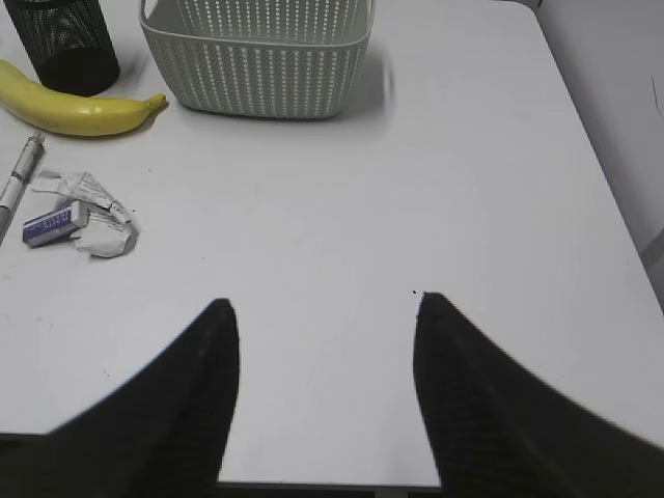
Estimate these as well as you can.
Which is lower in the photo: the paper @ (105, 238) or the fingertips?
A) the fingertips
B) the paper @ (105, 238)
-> A
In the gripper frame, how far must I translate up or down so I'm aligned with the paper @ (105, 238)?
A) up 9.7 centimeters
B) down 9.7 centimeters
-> B
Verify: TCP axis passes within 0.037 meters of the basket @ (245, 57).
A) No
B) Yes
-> A
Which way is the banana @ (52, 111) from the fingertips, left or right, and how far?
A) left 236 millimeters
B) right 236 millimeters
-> A
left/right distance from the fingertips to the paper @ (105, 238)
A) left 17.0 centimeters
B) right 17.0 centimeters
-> A
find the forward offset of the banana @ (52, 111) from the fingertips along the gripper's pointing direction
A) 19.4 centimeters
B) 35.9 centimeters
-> B
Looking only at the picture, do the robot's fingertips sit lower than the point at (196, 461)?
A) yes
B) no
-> B
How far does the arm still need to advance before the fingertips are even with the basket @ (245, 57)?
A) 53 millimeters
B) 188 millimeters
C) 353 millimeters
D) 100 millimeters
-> C
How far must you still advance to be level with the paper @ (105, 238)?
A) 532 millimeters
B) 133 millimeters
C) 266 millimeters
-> C
